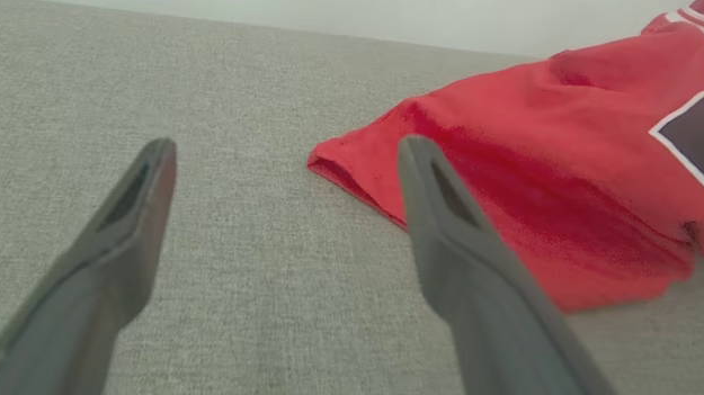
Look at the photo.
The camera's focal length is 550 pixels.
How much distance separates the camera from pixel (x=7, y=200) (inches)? about 7.9 in
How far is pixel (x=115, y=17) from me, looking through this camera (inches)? about 14.1 in
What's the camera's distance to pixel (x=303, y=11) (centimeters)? about 56.5 cm
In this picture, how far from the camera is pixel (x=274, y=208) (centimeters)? about 23.5 cm
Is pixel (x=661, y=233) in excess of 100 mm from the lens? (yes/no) yes
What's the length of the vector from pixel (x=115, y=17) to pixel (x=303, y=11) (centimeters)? about 24.8 cm
